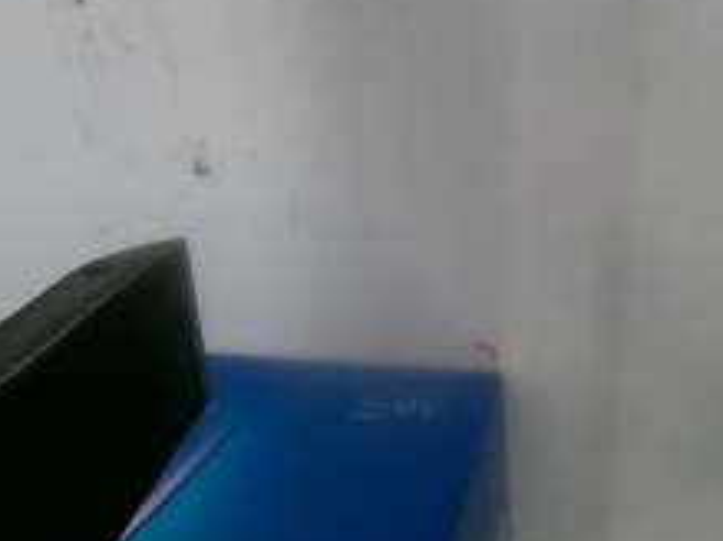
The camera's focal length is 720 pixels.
Estimate the distance between the camera and the surface at (x=510, y=97). Answer in centimeters.
approximately 24.4cm

Report the depth value at the surface at (x=510, y=384). Answer in centimeters.
approximately 29.2cm

Find the depth of the surface at (x=245, y=189). Answer in centimeters.
approximately 29.5cm

